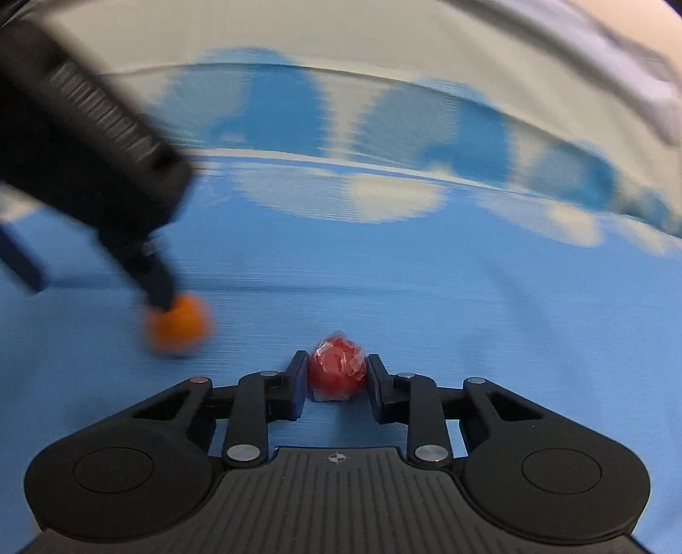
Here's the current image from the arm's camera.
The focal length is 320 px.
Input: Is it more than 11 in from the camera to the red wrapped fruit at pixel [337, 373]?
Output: No.
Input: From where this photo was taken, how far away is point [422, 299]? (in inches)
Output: 8.6 in.
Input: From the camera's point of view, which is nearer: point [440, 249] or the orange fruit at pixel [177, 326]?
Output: The orange fruit at pixel [177, 326].
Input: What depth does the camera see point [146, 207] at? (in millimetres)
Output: 61 mm.
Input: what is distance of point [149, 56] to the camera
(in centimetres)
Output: 30.4 cm.
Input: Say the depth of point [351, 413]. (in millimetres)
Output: 137 mm.
